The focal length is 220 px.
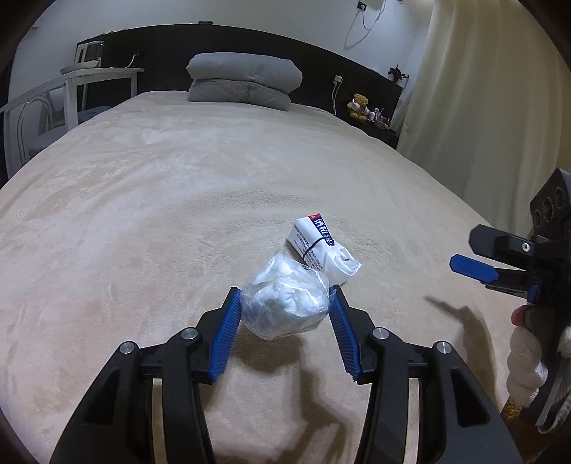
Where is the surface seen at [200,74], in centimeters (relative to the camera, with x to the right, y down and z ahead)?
(-48.7, -91.9, 91.3)

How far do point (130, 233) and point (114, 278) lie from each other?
5.5 cm

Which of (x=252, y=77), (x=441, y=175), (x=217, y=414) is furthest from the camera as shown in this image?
(x=441, y=175)

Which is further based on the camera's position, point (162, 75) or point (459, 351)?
point (162, 75)

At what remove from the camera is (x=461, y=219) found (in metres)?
0.471

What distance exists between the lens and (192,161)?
0.316 m

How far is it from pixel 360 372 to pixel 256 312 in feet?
0.173

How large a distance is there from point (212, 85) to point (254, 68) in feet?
0.843

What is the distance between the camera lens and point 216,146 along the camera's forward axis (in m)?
0.390

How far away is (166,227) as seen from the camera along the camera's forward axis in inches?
7.72

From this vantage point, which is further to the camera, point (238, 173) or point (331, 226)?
point (238, 173)

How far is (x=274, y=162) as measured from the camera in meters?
0.381

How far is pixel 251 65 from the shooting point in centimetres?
96.5

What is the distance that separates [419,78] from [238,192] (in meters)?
2.143

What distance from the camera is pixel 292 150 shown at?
1.535 feet

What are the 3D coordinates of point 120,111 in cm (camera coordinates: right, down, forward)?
(-69.1, -52.8, 60.4)

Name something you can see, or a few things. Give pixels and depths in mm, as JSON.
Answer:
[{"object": "crumpled plastic wad", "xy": [283, 302], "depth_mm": 91}, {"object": "bed", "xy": [142, 213], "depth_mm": 199}]

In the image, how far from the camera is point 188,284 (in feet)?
0.521
